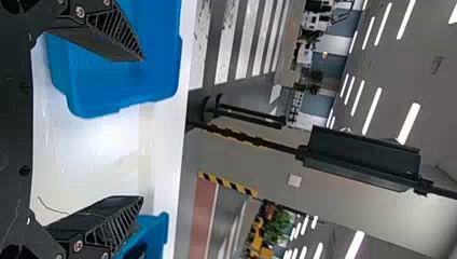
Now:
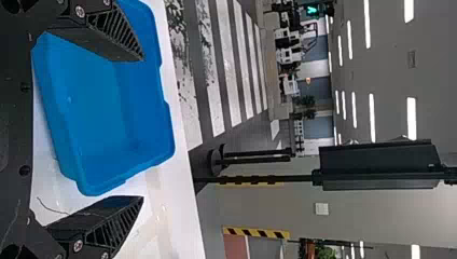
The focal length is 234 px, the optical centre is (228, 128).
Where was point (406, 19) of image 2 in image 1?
[450, 21]
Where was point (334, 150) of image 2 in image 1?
[327, 133]
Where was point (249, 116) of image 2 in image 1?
[255, 73]
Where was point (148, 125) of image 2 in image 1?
[154, 57]
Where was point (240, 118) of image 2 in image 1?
[246, 73]
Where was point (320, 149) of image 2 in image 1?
[314, 128]
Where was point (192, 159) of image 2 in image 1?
[189, 102]
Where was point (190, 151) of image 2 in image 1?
[188, 94]
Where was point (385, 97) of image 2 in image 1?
[393, 95]
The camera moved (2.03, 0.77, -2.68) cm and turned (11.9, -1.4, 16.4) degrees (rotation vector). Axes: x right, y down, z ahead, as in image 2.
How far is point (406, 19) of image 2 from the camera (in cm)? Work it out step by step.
Match in image 1: (450, 21)
Lens distortion: small
With the camera's turn undone = (450, 21) rotated by (-11.9, 1.4, -16.4) degrees = (410, 20)
Shift in x = 410 − 406 = 4 px, too small to triangulate
Depth ≈ 360.7 cm
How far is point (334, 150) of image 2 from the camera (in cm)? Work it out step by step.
Match in image 1: (327, 133)
Lens distortion: small
With the camera's turn undone = (327, 133) rotated by (-11.9, 1.4, -16.4) degrees = (339, 152)
Shift in x = 339 − 334 = 5 px, too small to triangulate
Depth ≈ 170.6 cm
